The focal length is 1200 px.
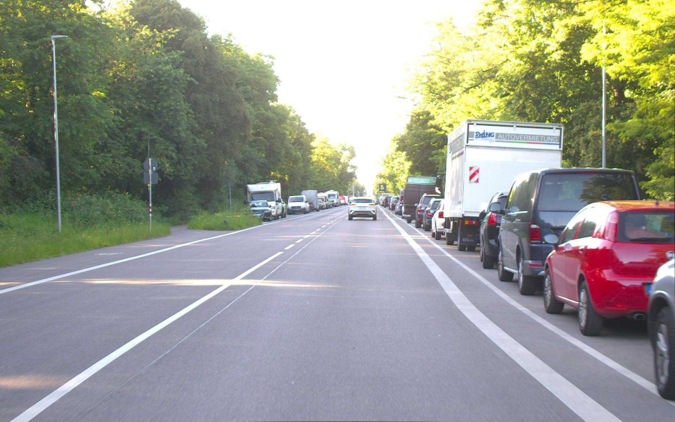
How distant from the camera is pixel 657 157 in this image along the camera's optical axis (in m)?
43.5

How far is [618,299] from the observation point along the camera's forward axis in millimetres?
12648

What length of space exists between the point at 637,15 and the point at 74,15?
95.3 ft

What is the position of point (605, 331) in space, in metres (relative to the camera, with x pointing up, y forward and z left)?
(-1.33, 12.95, -2.91)

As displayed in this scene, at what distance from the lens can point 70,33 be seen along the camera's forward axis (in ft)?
187

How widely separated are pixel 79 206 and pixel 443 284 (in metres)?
39.1

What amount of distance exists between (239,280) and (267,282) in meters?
0.49

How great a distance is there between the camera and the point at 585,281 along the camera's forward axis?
44.6 feet

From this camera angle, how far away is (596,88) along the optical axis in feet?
154

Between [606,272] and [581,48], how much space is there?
3435cm

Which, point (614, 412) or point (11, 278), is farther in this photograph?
point (11, 278)

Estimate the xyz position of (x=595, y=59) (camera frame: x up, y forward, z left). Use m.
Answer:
(5.07, 41.71, -9.00)

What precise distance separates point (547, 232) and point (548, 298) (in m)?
1.27

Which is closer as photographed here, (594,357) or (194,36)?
(594,357)

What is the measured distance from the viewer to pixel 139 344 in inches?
482

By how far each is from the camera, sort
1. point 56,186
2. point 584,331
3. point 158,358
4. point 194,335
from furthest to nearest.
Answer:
point 56,186, point 584,331, point 194,335, point 158,358

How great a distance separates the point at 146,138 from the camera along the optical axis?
7165 cm

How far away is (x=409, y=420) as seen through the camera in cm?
838

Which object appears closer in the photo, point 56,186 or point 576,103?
point 576,103

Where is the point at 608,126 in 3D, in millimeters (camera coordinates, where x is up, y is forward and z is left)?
(2948, 44574, -10120)

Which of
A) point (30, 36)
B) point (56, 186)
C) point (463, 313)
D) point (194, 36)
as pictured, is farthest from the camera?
point (194, 36)

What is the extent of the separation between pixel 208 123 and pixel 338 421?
70.0m

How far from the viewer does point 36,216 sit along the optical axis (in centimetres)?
4833
